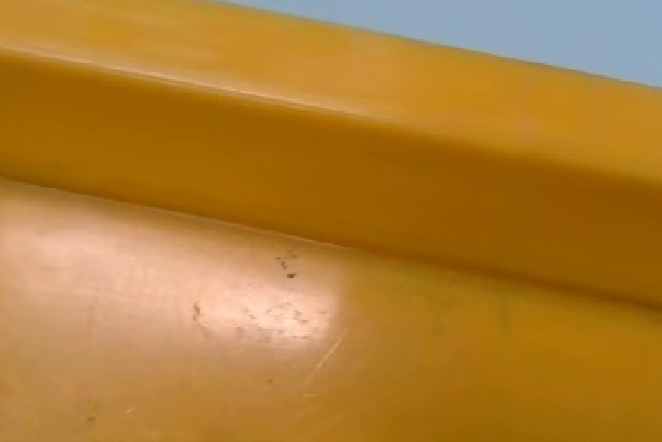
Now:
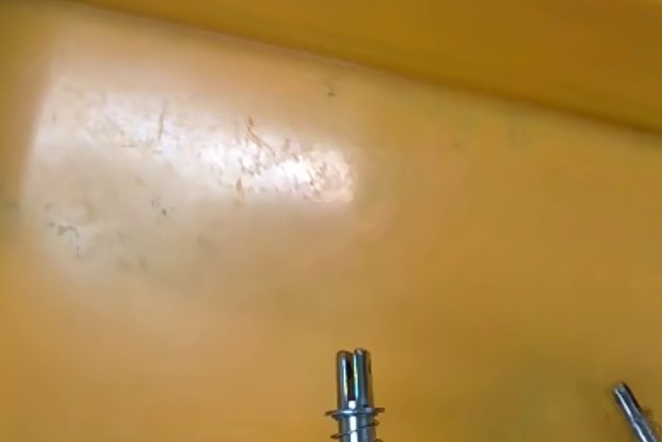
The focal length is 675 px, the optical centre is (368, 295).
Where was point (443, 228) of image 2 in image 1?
[426, 429]
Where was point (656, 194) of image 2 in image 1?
out of view
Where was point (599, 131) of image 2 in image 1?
[604, 307]
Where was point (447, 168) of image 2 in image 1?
[427, 357]
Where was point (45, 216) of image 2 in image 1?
out of view
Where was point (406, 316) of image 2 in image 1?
out of view
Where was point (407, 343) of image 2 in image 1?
out of view
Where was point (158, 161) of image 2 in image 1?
[84, 357]
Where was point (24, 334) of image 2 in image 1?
out of view
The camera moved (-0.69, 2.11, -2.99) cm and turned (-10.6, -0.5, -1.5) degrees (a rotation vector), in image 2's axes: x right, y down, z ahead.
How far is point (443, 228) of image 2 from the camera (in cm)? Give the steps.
Same point in image 1: (426, 429)
Lens distortion: small
Corrected for the turn = (426, 429) rotated by (10.6, 0.5, 1.5) degrees = (429, 304)
Disparity in y = 304 − 228 = 76 px
Pixels from centre = 304 − 295 = 9 px
Depth = (focal length × move down − pixels from centre × move ahead) / disparity = (675 × 2.11 − 9 × (-2.99)) / 76 = (1424.25 − (-26.91)) / 76 = 1451.16 / 76 = 19.1 cm
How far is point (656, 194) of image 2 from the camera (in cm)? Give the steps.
Same point in image 1: out of view, so can't triangulate
Depth ≈ 18.9 cm
